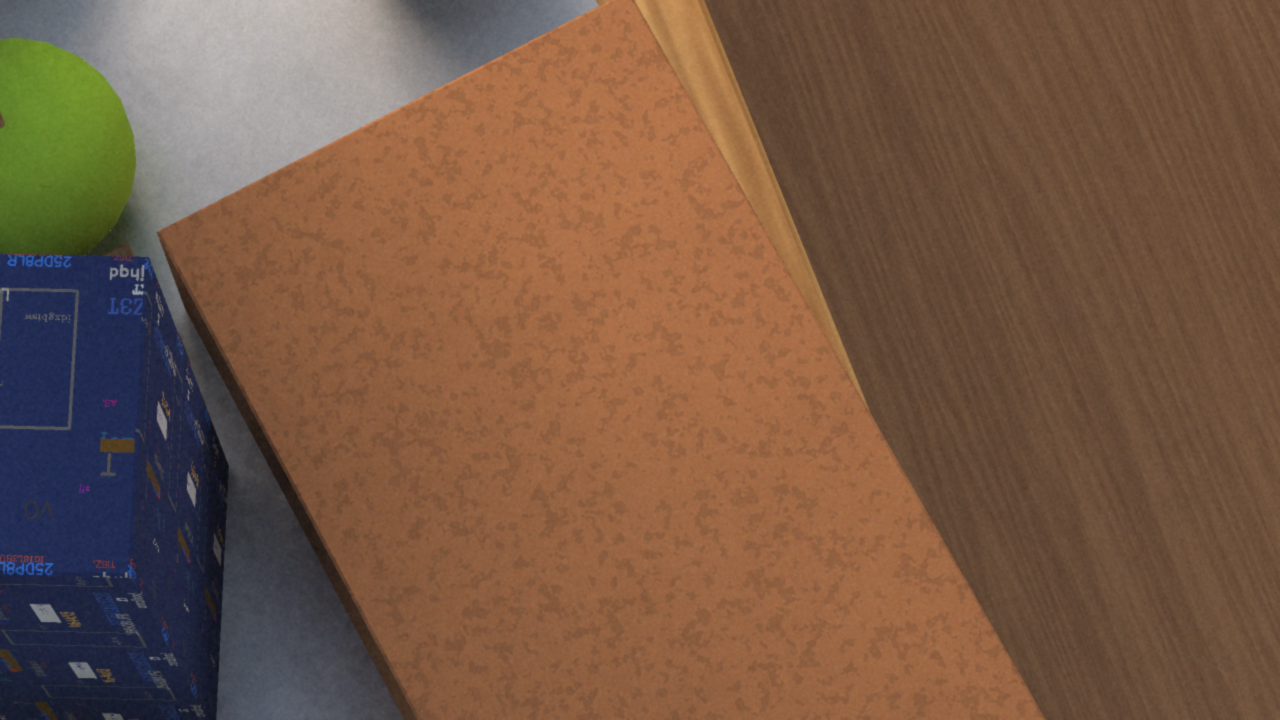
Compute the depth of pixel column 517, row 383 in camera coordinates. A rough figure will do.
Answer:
1.10 m.
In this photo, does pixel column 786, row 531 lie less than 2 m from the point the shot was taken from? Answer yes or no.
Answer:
Yes.
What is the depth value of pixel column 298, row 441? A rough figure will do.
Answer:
1.10 m.
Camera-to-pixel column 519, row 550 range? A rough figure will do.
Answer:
1.09 m.
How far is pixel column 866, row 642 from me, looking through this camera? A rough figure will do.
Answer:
1.09 m.
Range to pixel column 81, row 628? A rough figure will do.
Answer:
1.02 m.
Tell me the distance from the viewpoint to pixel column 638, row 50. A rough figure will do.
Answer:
1.13 m.
